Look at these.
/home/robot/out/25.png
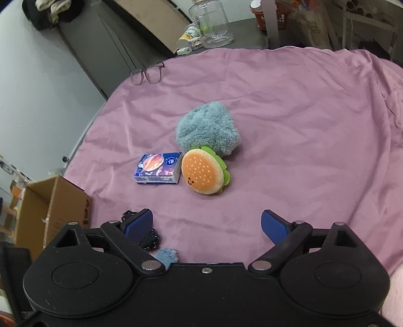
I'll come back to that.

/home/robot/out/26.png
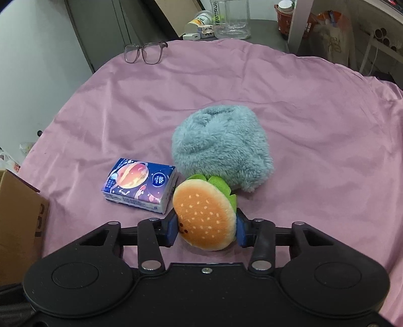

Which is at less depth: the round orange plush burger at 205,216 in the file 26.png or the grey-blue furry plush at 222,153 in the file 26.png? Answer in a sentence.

The round orange plush burger is nearer.

